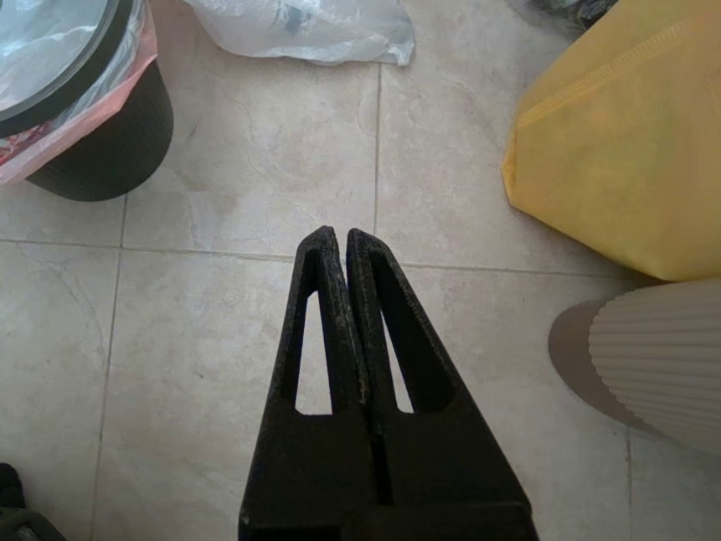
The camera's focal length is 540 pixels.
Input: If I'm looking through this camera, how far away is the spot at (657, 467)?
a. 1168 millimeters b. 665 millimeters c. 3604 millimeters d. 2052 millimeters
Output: b. 665 millimeters
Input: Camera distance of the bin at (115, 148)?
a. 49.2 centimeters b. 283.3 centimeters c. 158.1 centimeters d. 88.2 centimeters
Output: a. 49.2 centimeters
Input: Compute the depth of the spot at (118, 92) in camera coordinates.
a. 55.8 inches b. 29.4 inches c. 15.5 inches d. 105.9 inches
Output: c. 15.5 inches
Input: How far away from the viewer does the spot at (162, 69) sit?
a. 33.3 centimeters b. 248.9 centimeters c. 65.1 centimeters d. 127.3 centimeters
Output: c. 65.1 centimeters
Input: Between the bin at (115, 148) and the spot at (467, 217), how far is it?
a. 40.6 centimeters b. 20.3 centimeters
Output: a. 40.6 centimeters
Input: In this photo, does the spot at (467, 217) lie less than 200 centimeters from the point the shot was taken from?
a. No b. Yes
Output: b. Yes
